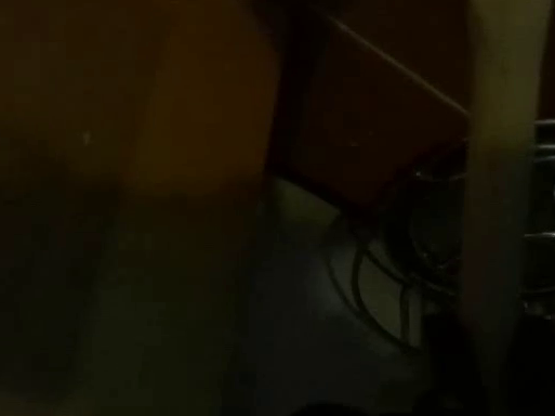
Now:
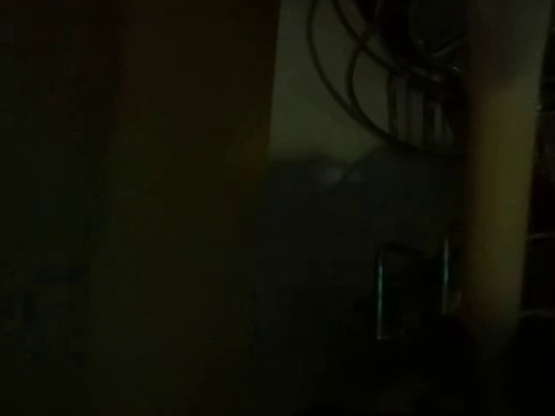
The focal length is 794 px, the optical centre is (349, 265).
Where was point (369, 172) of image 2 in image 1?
[389, 372]
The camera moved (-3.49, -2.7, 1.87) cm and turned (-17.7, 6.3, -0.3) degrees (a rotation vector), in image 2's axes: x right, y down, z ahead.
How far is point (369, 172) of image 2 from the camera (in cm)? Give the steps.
In image 1: (389, 372)
Lens distortion: small
With the camera's turn undone = (389, 372) rotated by (17.7, -6.3, 0.3) degrees = (301, 124)
Parallax in x = 301 - 369 = -68 px
Pixels from centre = 301 - 349 = -48 px
Depth = (focal length · move right - pixels from centre · move ahead) / parallax = (794 · (-3.49) - (-48) · 1.87) / (-68) = (-2771.06 - (-89.76)) / (-68) = -2681.3 / (-68) = 39.4 cm
